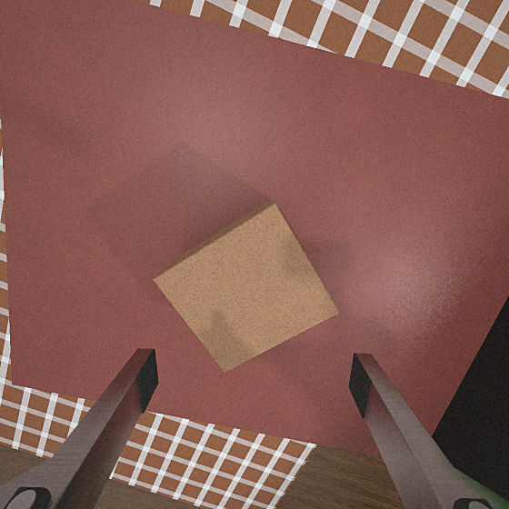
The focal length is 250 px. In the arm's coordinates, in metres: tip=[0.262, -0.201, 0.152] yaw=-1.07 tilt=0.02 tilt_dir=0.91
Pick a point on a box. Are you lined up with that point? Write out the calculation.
Box: at (246, 288)
Going straight down, the gripper lands at: (256, 290)
Gap right in the image ≈ -0.007 m
Gap up in the image ≈ 0.002 m
Image right, in the arm's axes = (cos(yaw), sin(yaw)) = (cos(-1.07), sin(-1.07)) = (0.480, -0.877)
Image up, in the arm's axes = (-sin(yaw), cos(yaw)) = (0.877, 0.480)
Move = gap right × image right + gap up × image up = -0.007 × (0.480, -0.877) + 0.002 × (0.877, 0.480) = (-0.002, 0.007) m
New position = tip + move = (0.262, -0.201) + (-0.002, 0.007) = (0.260, -0.194) m
Distance to move = √((-0.002)² + 0.007²) = 0.007 m
Lined up (within 0.02 m)? 0.007 < 0.02, so yes
